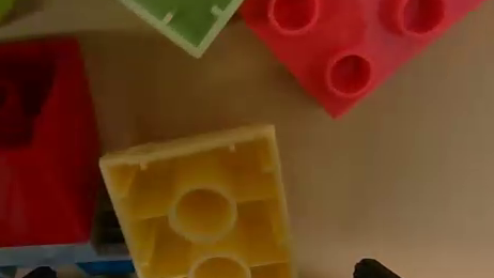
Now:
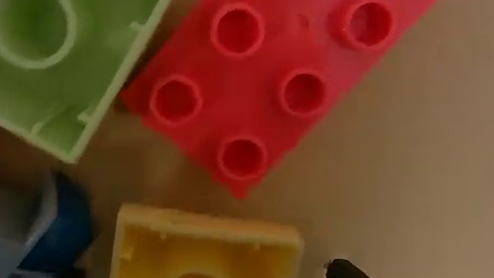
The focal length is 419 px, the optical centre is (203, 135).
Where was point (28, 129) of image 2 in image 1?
[159, 18]
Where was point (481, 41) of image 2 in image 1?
out of view
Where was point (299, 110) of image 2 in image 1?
[414, 30]
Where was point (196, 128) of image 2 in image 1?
[307, 41]
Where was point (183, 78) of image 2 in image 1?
out of view
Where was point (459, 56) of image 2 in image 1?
out of view
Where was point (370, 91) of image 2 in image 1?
[474, 24]
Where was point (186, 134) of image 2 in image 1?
[296, 46]
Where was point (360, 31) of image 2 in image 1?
out of view
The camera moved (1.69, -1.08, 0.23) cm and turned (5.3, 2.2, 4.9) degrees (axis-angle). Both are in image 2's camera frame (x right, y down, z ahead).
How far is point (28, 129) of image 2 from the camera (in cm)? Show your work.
Same point in image 1: (159, 18)
Lens distortion: small
With the camera's turn undone = (159, 18) rotated by (-5.3, -2.2, -4.9) degrees = (136, 63)
Shift in x = 136 - 28 = 108 px
Pixels from centre = 136 - 203 = -67 px
Depth = (focal length * move right - pixels from centre * move ahead) / shift = (419 * 1.69 - (-67) * 0.23) / 108 = (708.11 - (-15.41)) / 108 = 723.52 / 108 = 6.7 cm
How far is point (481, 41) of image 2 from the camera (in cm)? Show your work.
Same point in image 1: out of view, so can't triangulate
Estimated depth: about 9.1 cm
